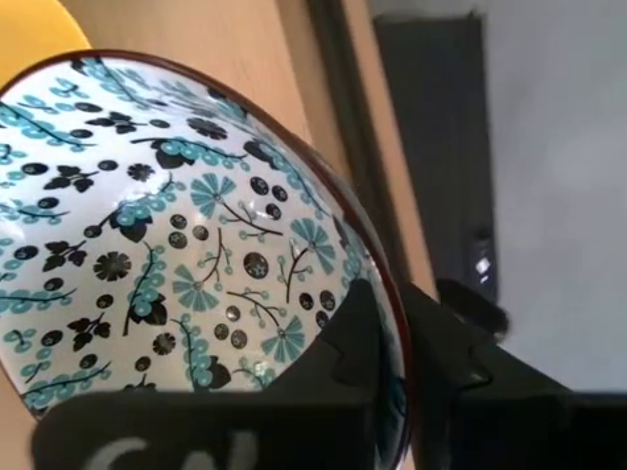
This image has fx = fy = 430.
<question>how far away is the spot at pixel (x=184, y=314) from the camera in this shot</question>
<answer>16.4 centimetres.</answer>
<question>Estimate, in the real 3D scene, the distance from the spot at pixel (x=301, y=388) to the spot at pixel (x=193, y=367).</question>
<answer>11.7 centimetres.</answer>
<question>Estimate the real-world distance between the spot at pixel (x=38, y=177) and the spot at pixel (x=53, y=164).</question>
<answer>0.7 centimetres.</answer>
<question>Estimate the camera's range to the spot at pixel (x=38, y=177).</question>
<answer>14.6 centimetres.</answer>
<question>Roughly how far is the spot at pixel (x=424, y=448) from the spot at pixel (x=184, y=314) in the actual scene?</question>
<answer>11.5 centimetres.</answer>
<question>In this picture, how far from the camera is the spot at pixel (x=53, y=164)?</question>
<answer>14.4 centimetres.</answer>
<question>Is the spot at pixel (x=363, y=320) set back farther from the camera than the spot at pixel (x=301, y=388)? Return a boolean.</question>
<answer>True</answer>
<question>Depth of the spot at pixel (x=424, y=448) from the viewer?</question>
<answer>7.1 centimetres.</answer>
